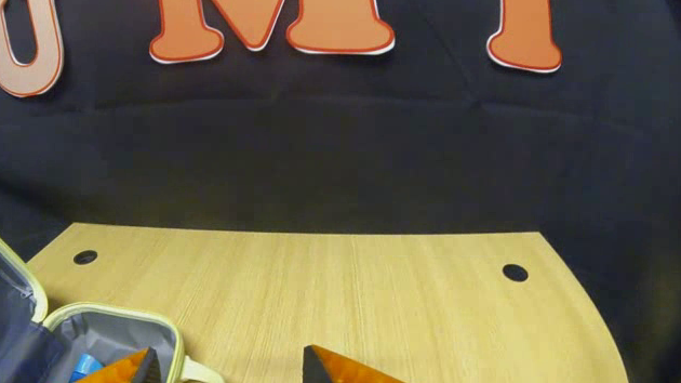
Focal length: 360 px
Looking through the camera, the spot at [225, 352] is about 39.7 cm away.
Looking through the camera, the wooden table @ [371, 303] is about 50.7 cm away.
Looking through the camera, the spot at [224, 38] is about 42.6 cm away.
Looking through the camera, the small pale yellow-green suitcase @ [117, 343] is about 35.3 cm away.
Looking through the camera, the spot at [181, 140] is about 51.7 cm away.
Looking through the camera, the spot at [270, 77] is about 46.6 cm away.
